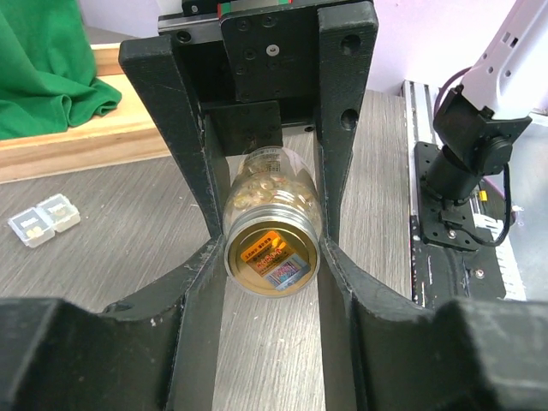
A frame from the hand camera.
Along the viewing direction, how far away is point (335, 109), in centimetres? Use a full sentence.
Relative to the camera, point (335, 109) sits at a depth of 14.6 centimetres.

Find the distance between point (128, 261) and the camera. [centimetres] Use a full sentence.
In camera coordinates, point (128, 261) has a depth of 35.5 centimetres.

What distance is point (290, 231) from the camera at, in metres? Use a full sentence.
The estimated depth of point (290, 231) from the camera is 0.132 metres.

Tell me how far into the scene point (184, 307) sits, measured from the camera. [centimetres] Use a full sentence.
From the viewpoint of this photo, point (184, 307) is 7.7 centimetres away.

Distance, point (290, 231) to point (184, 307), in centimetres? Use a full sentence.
Measured point to point, point (290, 231) and point (184, 307) are 6.3 centimetres apart.

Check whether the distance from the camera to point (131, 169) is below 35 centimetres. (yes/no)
no

